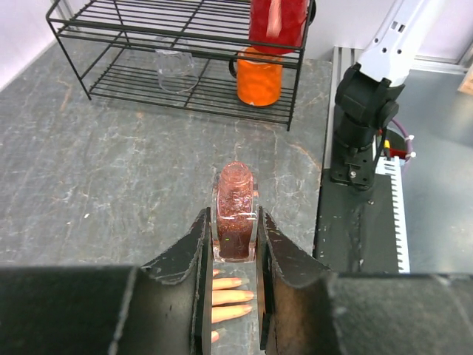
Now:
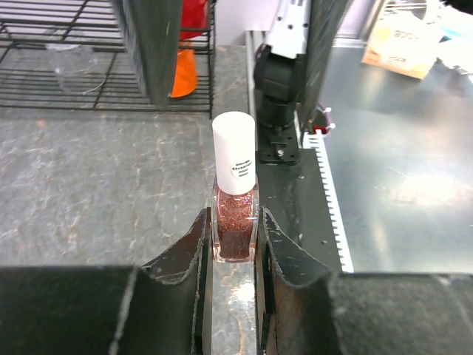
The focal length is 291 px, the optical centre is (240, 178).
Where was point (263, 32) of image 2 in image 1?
[352, 50]
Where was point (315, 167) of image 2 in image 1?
[388, 195]
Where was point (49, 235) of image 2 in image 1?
[133, 213]
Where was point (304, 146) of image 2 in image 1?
[379, 172]
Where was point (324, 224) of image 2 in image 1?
[388, 254]
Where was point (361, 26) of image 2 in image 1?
[463, 52]
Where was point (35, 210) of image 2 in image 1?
[125, 190]
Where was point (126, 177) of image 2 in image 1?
[203, 173]
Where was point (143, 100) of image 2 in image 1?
[227, 105]
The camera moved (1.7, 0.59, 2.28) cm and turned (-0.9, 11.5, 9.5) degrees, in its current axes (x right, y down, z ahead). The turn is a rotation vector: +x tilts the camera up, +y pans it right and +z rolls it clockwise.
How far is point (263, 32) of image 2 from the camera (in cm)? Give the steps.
Match in image 1: (352, 50)
Lens distortion: small
Corrected for the turn = (352, 50) rotated by (0.9, -11.5, -9.5) degrees = (268, 39)
Shift in y = 39 - 32 = 7 px, too small to triangulate
Estimated depth ≈ 71.6 cm
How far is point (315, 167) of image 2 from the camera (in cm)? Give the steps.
Match in image 1: (388, 195)
Lens distortion: small
Corrected for the turn = (388, 195) rotated by (0.9, -11.5, -9.5) degrees = (321, 171)
Shift in x = 321 - 315 = 6 px, too small to triangulate
Estimated depth ≈ 48.5 cm
